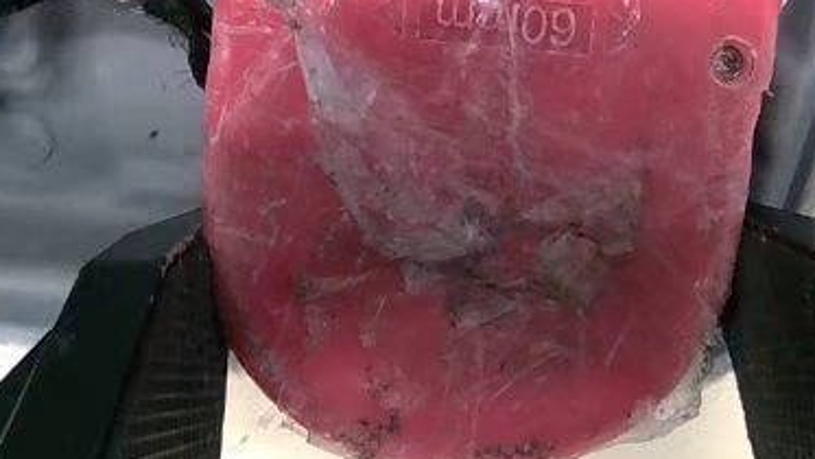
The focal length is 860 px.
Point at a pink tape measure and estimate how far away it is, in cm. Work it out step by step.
Location: (494, 178)
Opposite edges: (204, 175), (742, 223)
Size in the image = √((742 − 204)² + (223 − 175)²) = 540 px
Physical size ≈ 5.5 cm
Depth = focal length × physical size / size in the image = 860 × 5.5 / 540 = 8.8 cm
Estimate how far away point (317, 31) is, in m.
0.082
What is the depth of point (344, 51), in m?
0.082
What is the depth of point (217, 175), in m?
0.087
